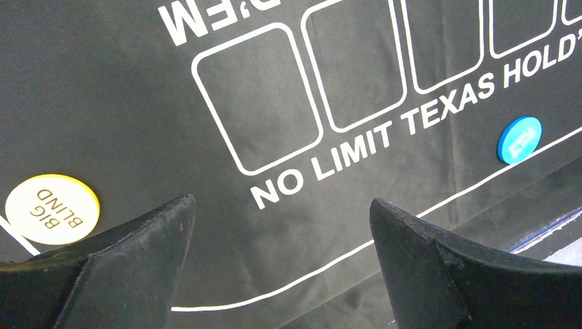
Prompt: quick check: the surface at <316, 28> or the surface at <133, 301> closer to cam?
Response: The surface at <133, 301> is in front.

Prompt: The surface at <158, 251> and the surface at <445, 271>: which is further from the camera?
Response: I'd go with the surface at <158, 251>.

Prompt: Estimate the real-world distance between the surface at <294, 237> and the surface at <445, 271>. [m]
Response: Roughly 0.192 meters.

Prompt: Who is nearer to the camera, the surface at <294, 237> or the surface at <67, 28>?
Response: Should be the surface at <67, 28>.

